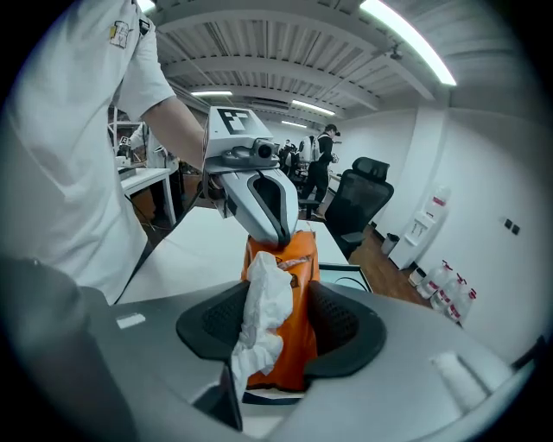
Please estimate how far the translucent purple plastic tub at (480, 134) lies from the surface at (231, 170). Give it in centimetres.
Translucent purple plastic tub not visible.
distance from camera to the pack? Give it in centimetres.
8.7
